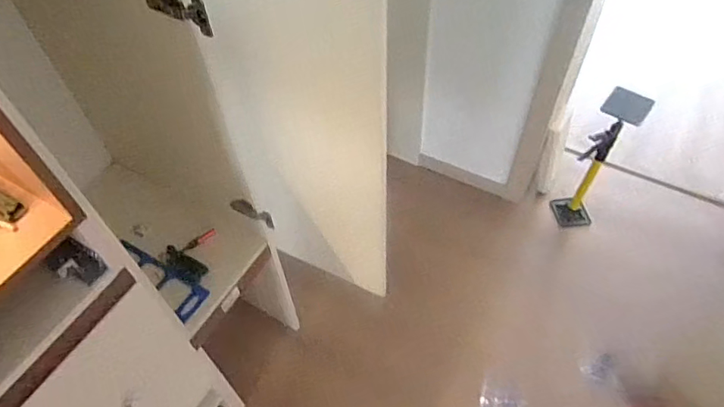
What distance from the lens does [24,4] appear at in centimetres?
107.8

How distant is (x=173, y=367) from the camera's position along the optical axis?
1017 mm

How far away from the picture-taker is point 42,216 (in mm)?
664

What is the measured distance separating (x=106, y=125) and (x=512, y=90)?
1.224 m

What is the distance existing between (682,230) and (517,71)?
78.5 cm

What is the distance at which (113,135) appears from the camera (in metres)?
1.281

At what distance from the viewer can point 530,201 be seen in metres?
1.826

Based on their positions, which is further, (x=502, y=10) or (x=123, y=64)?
(x=502, y=10)

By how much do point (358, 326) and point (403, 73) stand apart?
902mm

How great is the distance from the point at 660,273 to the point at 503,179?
1.964ft

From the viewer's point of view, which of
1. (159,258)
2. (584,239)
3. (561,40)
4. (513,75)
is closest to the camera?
(159,258)

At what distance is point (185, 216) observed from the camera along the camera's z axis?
1.248 m

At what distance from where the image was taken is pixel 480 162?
186.7cm

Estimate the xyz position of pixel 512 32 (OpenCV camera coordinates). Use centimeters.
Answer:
(45.1, -51.2, 152.8)

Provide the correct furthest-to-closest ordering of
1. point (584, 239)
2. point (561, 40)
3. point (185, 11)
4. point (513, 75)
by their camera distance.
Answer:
1. point (584, 239)
2. point (513, 75)
3. point (561, 40)
4. point (185, 11)

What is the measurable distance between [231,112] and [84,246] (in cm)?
32.4

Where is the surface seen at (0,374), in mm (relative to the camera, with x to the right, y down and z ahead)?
(-532, 252, 701)

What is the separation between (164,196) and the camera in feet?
4.187

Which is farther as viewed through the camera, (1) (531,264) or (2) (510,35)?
(1) (531,264)

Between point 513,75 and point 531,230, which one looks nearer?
point 513,75

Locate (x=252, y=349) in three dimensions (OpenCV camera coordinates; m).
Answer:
(-0.345, 0.460, 1.540)

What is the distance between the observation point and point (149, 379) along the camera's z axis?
3.145 ft

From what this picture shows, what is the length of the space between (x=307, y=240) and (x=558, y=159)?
1.081 m
